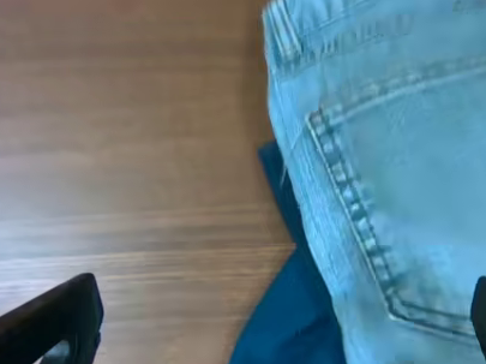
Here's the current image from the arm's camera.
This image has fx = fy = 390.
Q: The denim near (484, 153) sits toward which compass direction, east or west, if this photo was taken with the camera level and looking south?
A: West
Q: Pulling the denim near (484, 153) toward the side edge of the photo it's farthest from: right or left?
A: Left
